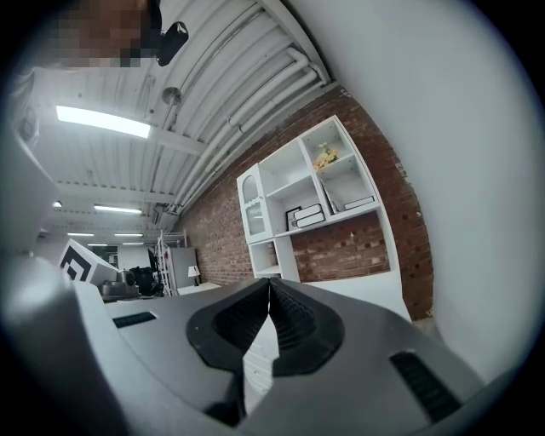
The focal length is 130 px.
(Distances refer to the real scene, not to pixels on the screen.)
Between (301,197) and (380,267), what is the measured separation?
811 mm

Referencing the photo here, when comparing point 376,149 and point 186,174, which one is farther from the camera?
point 186,174

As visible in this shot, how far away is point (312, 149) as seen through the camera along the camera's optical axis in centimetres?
94.7

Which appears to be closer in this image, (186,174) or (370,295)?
(370,295)

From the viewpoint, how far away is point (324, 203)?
715 millimetres

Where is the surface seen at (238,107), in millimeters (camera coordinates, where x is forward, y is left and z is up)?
(1346, 450, 1381)

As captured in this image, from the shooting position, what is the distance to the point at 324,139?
85.6cm

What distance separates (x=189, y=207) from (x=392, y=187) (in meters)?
3.725

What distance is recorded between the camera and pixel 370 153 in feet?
2.603

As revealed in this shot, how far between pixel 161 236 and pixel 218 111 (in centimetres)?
283.2

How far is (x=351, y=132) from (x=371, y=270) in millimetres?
1097

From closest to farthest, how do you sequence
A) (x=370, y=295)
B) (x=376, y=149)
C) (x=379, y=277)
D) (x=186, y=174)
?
(x=370, y=295)
(x=379, y=277)
(x=376, y=149)
(x=186, y=174)

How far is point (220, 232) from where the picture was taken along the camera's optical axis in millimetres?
1948

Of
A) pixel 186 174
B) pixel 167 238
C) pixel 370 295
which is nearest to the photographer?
pixel 370 295

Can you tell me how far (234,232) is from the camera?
1714 millimetres

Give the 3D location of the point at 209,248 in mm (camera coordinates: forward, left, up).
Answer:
(2140, 1131, -595)

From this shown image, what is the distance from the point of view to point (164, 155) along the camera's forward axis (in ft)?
5.596

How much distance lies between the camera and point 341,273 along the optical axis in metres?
0.877

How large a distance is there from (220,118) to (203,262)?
251.0cm

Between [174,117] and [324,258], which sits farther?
[174,117]

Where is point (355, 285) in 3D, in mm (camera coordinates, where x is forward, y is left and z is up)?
(733, -567, -486)

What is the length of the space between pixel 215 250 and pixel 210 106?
211.7 cm

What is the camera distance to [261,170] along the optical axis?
106.8cm
